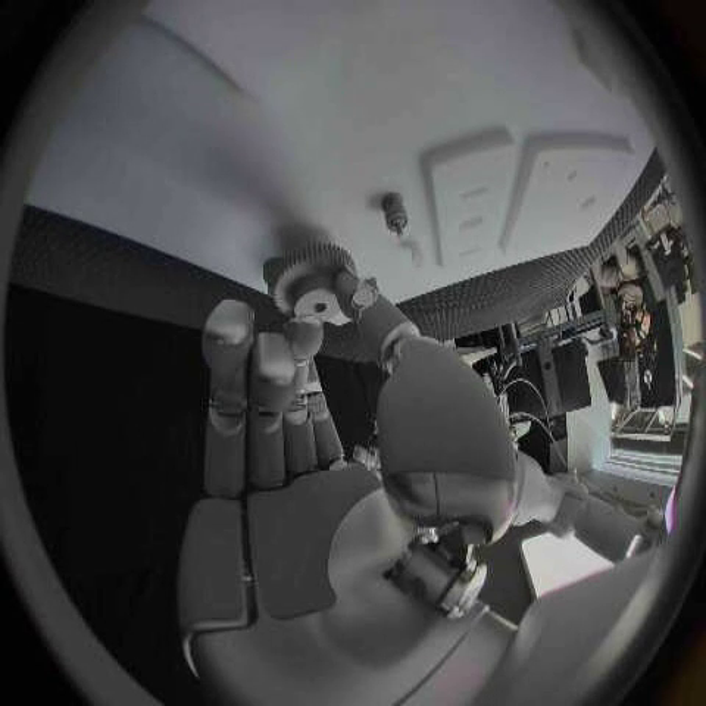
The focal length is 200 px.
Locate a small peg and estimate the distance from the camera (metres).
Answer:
(394, 215), 0.101 metres

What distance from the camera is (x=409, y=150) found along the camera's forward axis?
7.6 centimetres

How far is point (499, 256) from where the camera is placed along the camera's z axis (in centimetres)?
16.4

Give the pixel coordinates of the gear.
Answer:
(311, 278)

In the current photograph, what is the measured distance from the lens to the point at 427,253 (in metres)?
0.161

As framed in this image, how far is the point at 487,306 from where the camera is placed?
1.065 feet

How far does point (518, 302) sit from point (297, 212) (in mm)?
439

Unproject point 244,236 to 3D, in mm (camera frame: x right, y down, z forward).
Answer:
(-68, -62, 113)

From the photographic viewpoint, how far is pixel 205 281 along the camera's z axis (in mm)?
145

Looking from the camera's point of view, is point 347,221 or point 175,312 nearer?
point 347,221

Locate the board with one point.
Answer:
(294, 105)

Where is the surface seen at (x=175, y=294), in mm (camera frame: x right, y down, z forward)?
(-168, -45, 147)

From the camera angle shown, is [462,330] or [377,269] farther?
[462,330]

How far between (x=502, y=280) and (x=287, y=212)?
0.282 metres

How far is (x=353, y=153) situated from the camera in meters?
0.077

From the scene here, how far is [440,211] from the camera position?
107mm

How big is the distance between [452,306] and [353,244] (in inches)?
9.45

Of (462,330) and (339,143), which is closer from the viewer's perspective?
(339,143)

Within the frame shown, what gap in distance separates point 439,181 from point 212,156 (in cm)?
11.5

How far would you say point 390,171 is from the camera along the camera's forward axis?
0.287 feet
